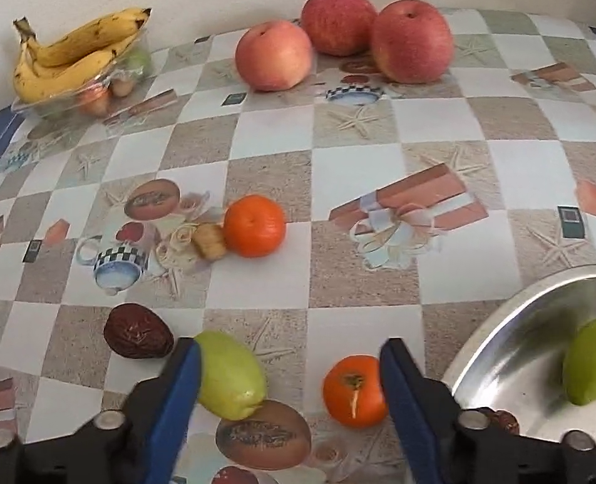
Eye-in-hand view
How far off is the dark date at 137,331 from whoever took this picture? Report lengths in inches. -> About 8.0 in.
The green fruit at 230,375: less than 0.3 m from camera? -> Yes.
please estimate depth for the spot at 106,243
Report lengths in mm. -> About 278 mm.
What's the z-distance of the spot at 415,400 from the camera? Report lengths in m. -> About 0.082 m.
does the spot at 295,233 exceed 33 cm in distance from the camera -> No.
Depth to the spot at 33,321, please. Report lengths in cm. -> About 25.2 cm.
